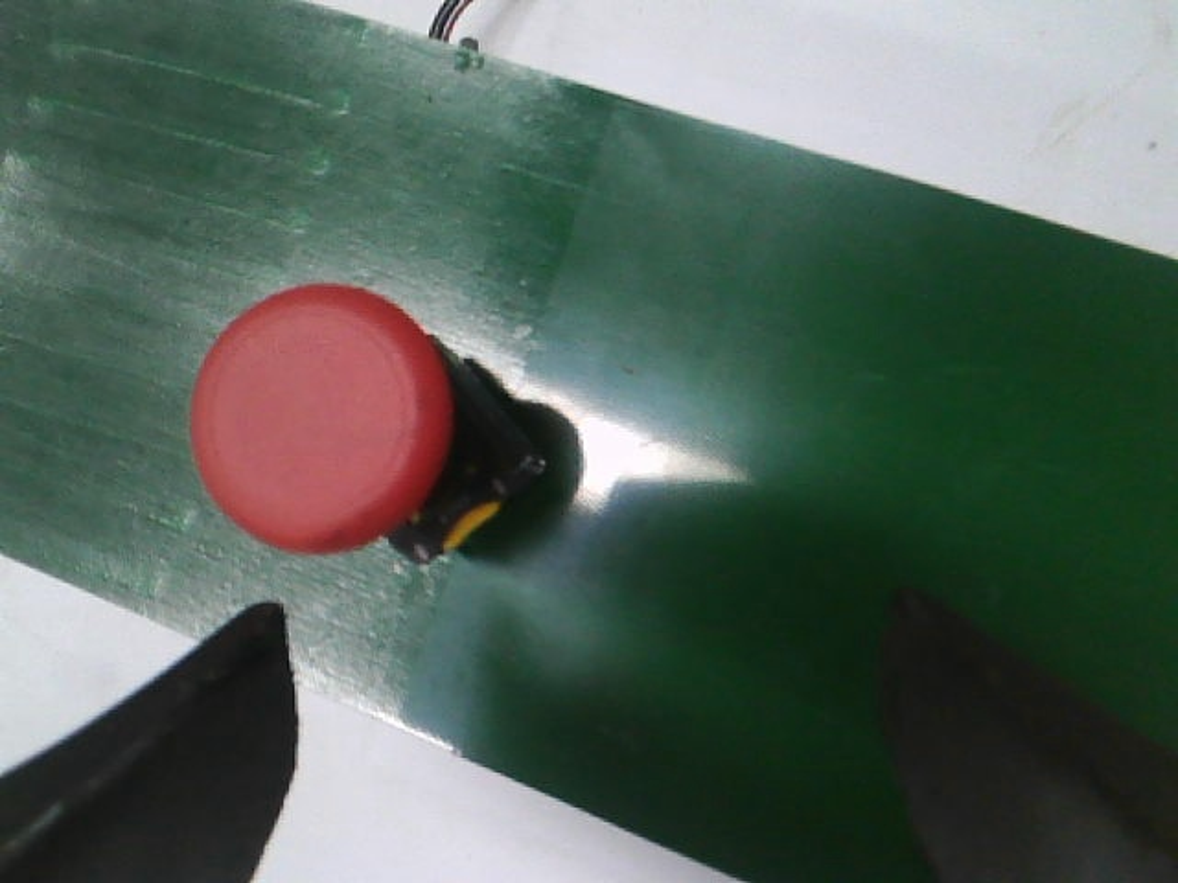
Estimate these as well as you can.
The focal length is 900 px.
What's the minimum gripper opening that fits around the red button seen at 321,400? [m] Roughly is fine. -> 0.04 m
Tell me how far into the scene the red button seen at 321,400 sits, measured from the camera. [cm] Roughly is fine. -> 13 cm
